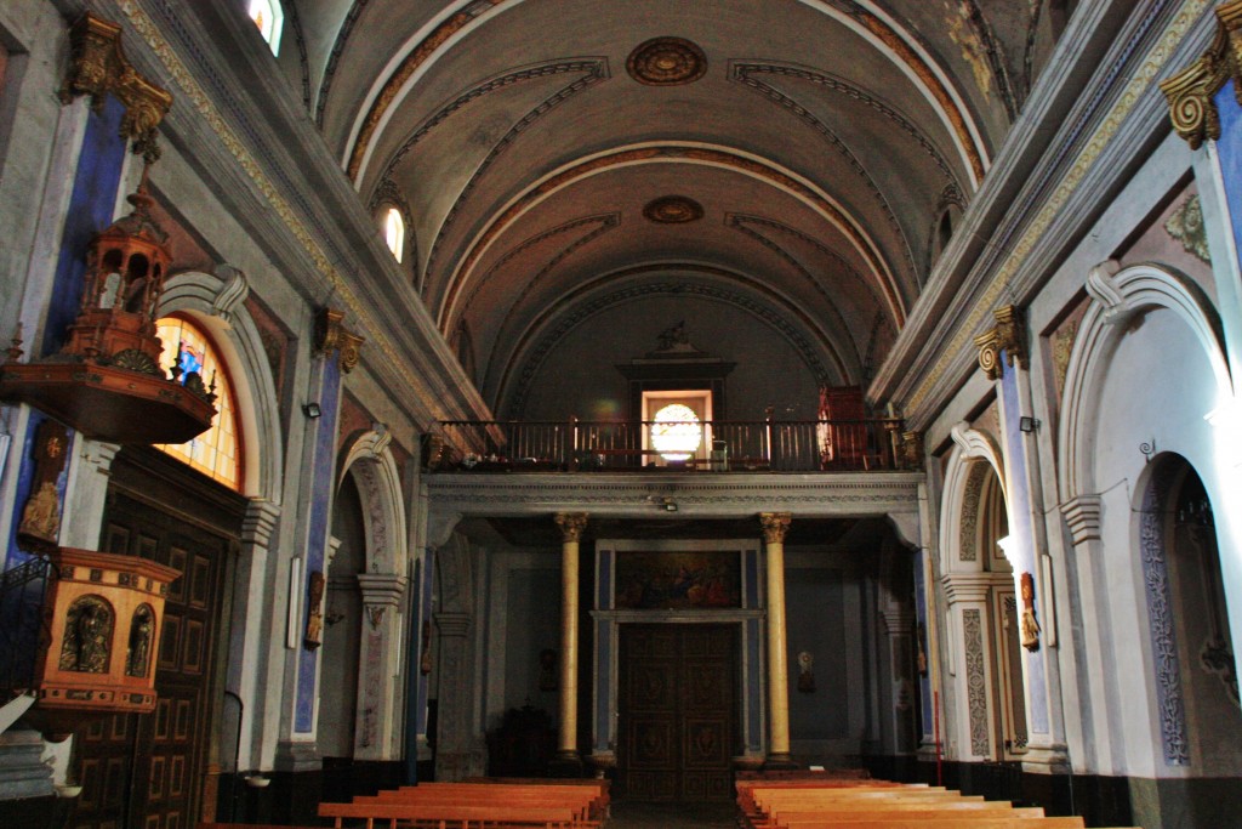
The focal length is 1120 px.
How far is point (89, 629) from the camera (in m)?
5.539
